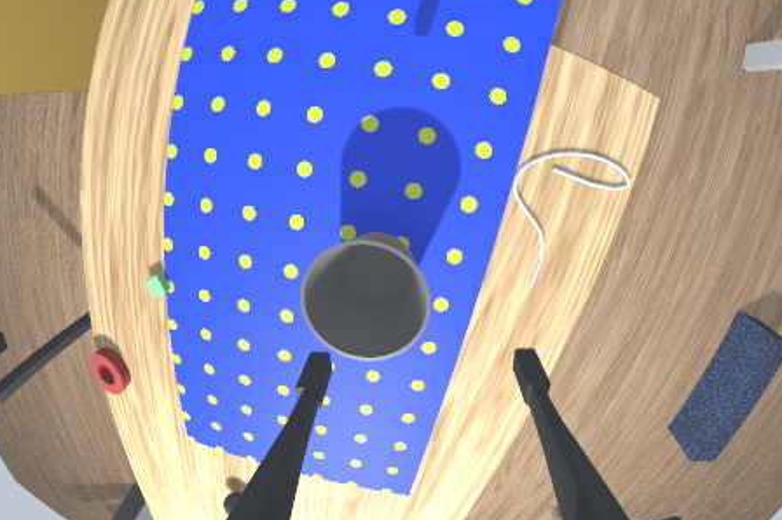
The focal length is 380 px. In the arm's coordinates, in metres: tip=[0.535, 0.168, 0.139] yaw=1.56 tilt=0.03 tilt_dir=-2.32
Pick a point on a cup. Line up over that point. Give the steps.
Cup: pixel (365, 297)
Where the gripper would land: (424, 291)
Gap right in the picture ≈ -0.052 m
Gap up in the picture ≈ -0.034 m
Picture right, in the arm's axes = (cos(yaw), sin(yaw)) = (cos(1.56), sin(1.56)) = (0.011, 1.000)
Picture up, in the arm's axes = (-sin(yaw), cos(yaw)) = (-1.000, 0.011)
Move = gap right · picture right + gap up · picture up = -0.052 · (0.011, 1.000) + (-0.034) · (-1.000, 0.011) = (0.033, -0.052) m
Target = tip + move = (0.535, 0.168) + (0.033, -0.052) = (0.568, 0.116) m
Distance to move = √(0.033² + (-0.052)²) = 0.062 m
Already lined up (within 0.02 m)? 0.062 ≥ 0.02, so no
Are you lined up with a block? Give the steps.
Block: pixel (157, 285)
Where the gripper would land: (424, 291)
Gap right in the picture ≈ -0.272 m
Gap up in the picture ≈ -0.015 m
Picture right, in the arm's axes = (cos(yaw), sin(yaw)) = (cos(1.56), sin(1.56)) = (0.011, 1.000)
Picture up, in the arm's axes = (-sin(yaw), cos(yaw)) = (-1.000, 0.011)
Move = gap right · picture right + gap up · picture up = -0.272 · (0.011, 1.000) + (-0.015) · (-1.000, 0.011) = (0.012, -0.272) m
Target = tip + move = (0.535, 0.168) + (0.012, -0.272) = (0.547, -0.104) m
Distance to move = √(0.012² + (-0.272)²) = 0.272 m
Lined up (within 0.02 m)? 0.272 ≥ 0.02, so no
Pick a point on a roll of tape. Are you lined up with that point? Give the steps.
Roll of tape: pixel (117, 369)
Where the gripper would land: (424, 291)
Gap right in the picture ≈ -0.388 m
Gap up in the picture ≈ -0.123 m
Picture right, in the arm's axes = (cos(yaw), sin(yaw)) = (cos(1.56), sin(1.56)) = (0.011, 1.000)
Picture up, in the arm's axes = (-sin(yaw), cos(yaw)) = (-1.000, 0.011)
Move = gap right · picture right + gap up · picture up = -0.388 · (0.011, 1.000) + (-0.123) · (-1.000, 0.011) = (0.119, -0.389) m
Target = tip + move = (0.535, 0.168) + (0.119, -0.389) = (0.654, -0.221) m
Distance to move = √(0.119² + (-0.389)²) = 0.407 m
Lined up (within 0.02 m)? 0.407 ≥ 0.02, so no
